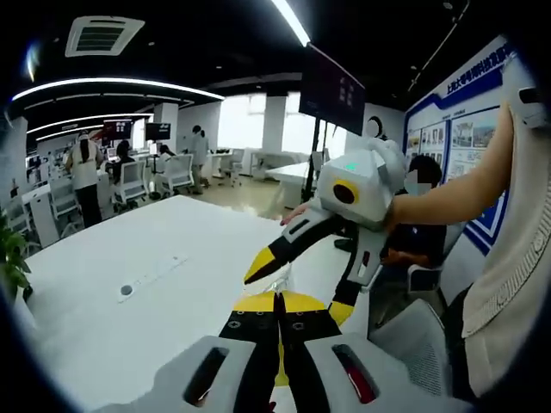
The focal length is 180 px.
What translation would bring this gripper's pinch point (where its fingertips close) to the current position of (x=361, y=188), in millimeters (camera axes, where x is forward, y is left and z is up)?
(16, -71, 66)

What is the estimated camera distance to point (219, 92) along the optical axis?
4.666 meters

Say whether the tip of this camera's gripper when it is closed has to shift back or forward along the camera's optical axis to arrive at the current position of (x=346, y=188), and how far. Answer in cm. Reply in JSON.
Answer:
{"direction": "forward", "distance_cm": 2.6}

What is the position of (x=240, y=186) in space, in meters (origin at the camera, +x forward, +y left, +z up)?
(4.473, 0.953, 0.502)

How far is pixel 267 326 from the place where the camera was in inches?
2.61

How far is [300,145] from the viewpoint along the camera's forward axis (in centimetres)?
471.4

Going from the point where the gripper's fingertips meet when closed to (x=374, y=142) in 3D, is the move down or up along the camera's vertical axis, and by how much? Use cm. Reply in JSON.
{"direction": "up", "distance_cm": 11.5}

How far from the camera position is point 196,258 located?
0.545 m

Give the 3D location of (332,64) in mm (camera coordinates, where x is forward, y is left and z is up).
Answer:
(686, -273, 715)

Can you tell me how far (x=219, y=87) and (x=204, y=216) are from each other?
477.7 cm

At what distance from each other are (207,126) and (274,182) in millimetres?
3020

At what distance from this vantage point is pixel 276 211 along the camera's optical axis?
3.089m

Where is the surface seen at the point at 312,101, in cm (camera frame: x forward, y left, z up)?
(69.9, -15.0, 46.0)

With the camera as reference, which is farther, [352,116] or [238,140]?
[238,140]

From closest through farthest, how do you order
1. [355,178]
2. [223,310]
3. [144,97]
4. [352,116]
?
[355,178]
[223,310]
[352,116]
[144,97]

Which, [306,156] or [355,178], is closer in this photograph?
[355,178]

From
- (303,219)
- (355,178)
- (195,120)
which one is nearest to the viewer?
(355,178)

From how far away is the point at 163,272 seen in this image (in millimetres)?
446

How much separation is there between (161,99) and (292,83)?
4.370 metres

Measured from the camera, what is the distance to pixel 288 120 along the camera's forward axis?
15.217ft

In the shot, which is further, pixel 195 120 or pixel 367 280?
pixel 195 120

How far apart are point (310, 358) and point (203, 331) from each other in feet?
1.245

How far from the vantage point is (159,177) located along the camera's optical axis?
2.686 metres

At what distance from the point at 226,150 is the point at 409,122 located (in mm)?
4812

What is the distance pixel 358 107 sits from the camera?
0.915 meters

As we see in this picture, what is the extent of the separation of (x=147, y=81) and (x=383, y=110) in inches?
222.58

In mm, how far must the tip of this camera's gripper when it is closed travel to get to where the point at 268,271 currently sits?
66
